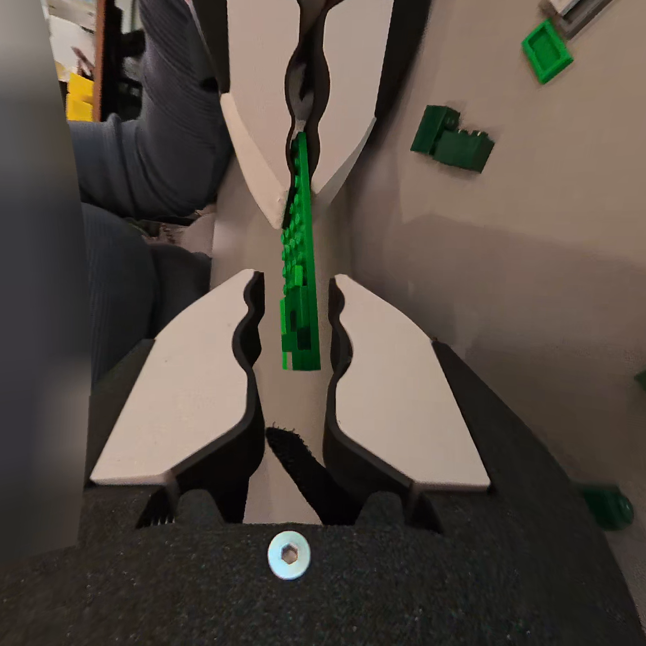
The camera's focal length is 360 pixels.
Find the depth of point (367,259). Give it in cm.
Close to 17.0 cm.

distance from camera to point (282,449)? Give it in cm.
It's roughly 23.0 cm from the lens.

Tell me how far into the scene point (276,503) sits, measured from the camera. Give it in cm.
It's roughly 23.6 cm from the lens.

What is the range offset of point (290,432) behind point (359,6)? Give it in cm.
Looks like 9.3 cm.

Find out if point (327,336) is farther than 11 cm from the camera
yes

Give me the depth of point (121,389). Give it in cm.
Maybe 7.6 cm.

